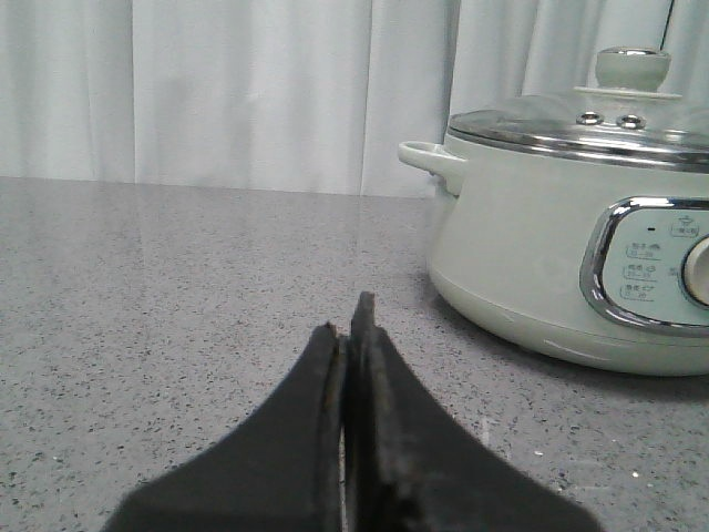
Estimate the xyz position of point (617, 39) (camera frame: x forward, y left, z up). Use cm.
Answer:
(74.4, -35.6, 27.4)

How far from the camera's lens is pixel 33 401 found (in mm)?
277

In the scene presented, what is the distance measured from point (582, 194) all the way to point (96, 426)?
10.77 inches

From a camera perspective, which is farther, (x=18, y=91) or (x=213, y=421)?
(x=18, y=91)

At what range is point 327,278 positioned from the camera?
1.530 feet

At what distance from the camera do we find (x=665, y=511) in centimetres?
23.1

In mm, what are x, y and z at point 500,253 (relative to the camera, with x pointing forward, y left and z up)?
(332, -88, -7)

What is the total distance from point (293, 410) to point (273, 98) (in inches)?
27.60

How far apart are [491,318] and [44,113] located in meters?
0.665

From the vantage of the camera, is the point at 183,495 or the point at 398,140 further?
the point at 398,140

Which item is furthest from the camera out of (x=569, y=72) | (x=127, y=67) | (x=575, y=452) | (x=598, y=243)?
(x=569, y=72)

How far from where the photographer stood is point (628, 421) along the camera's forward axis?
291mm

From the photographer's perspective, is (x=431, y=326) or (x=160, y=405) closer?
(x=160, y=405)

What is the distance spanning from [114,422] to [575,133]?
0.934 feet

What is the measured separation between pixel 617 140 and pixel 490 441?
0.171 metres

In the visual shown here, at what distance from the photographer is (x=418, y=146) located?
1.336 feet

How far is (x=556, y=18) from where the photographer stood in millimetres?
729

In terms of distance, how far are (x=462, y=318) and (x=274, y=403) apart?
0.335 metres

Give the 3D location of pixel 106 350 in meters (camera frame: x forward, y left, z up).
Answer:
(0.329, 0.150, -0.066)

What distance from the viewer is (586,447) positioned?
268 millimetres

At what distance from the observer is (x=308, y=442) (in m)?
0.071

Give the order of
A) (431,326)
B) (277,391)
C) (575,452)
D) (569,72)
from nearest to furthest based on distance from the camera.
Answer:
(277,391), (575,452), (431,326), (569,72)

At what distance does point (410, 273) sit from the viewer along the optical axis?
1.612ft
